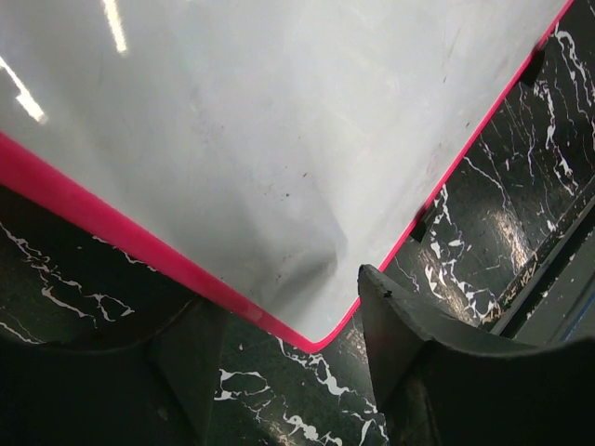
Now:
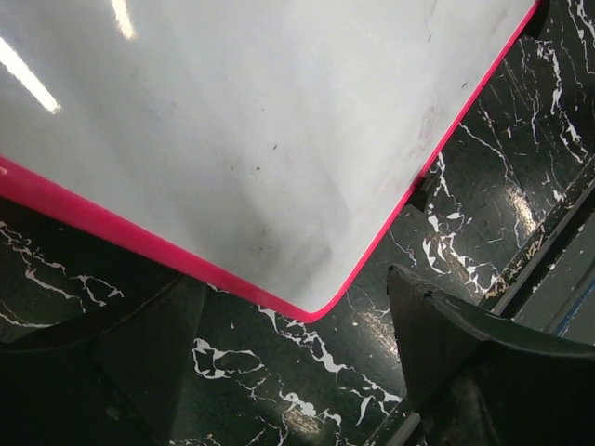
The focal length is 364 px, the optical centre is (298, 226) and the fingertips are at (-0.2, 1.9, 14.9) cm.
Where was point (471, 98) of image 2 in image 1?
[473, 137]
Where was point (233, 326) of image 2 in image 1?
[242, 347]
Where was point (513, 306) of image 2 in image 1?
[508, 331]
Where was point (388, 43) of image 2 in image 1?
[408, 84]
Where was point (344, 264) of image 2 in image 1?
[354, 289]
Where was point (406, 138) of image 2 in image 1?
[415, 173]
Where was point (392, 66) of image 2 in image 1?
[411, 105]
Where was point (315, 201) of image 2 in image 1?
[331, 228]
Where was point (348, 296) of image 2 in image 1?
[353, 321]
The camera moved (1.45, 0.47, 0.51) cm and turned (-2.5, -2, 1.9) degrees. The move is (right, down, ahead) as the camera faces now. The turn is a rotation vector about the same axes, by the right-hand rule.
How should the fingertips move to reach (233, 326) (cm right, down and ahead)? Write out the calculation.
In image 1: (242, 347)
Lens distortion: small
With the camera's turn undone = (242, 347) rotated by (2.5, 2, -1.9) degrees = (259, 331)
Disparity in x = 259 - 233 = 26 px
Pixels from centre = 259 - 298 = -39 px
Depth = (focal length · move right - pixels from centre · move ahead) / disparity = (364 · 1.45 - (-39) · 0.51) / 26 = (527.8 - (-19.89)) / 26 = 547.69 / 26 = 21.1 cm
Right of the camera = (x - centre x) · depth / focal length = (233 - 298) · 21.1 / 364 = -3.8 cm
Down from the camera = (y - centre y) · depth / focal length = (326 - 226) · 21.1 / 364 = 5.8 cm
From the fingertips = (right, down, depth) - fingertips = (-3.8, 5.8, 21.1) - (-0.2, 1.9, 14.9) = (-3.6, 3.9, 6.2) cm
Would the fingertips close on that exact spot? no
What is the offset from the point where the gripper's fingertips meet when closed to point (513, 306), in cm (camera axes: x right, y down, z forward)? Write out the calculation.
In image 1: (508, 331)
Lens distortion: small
With the camera's turn undone = (508, 331) rotated by (2.5, 2, -1.9) degrees = (526, 309)
Disparity in x = 526 - 513 = 13 px
Pixels from centre = 526 - 298 = 228 px
Depth = (focal length · move right - pixels from centre · move ahead) / disparity = (364 · 1.45 - 228 · 0.51) / 13 = (527.8 - 116.28) / 13 = 411.52 / 13 = 31.7 cm
Right of the camera ≈ 19.0 cm
Down from the camera ≈ 7.0 cm
From the fingertips = (right, down, depth) - fingertips = (19.0, 7.0, 31.7) - (-0.2, 1.9, 14.9) = (19.2, 5.1, 16.8) cm
Would the fingertips close on that exact spot? no
